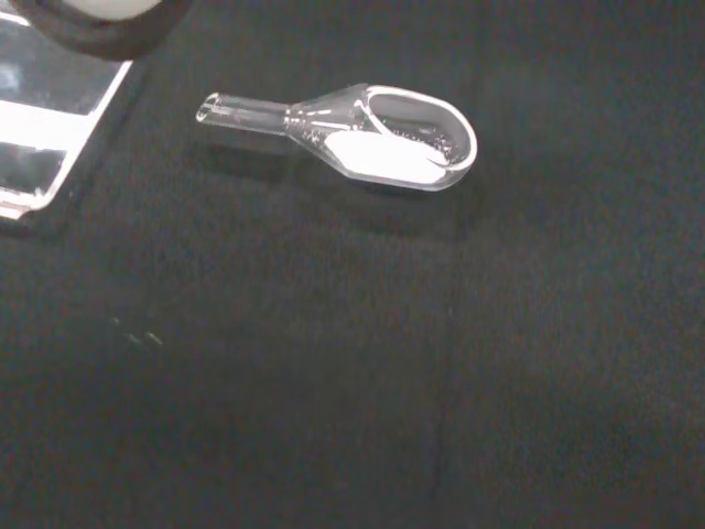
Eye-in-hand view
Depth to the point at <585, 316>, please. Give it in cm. Maybe 24 cm.
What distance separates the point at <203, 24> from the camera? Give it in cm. The camera is 30 cm from the point at <203, 24>.
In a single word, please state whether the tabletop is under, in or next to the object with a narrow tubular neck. Under
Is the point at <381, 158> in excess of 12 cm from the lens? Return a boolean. true
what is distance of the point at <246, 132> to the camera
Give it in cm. I'd say 27 cm.
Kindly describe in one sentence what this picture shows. A transparent vessel with a narrow tubular neck and a wide, rounded, open end lies on a dark surface, with part of a clear, flat-edged item and a dark, rounded object with a pale centre visible at the upper left.
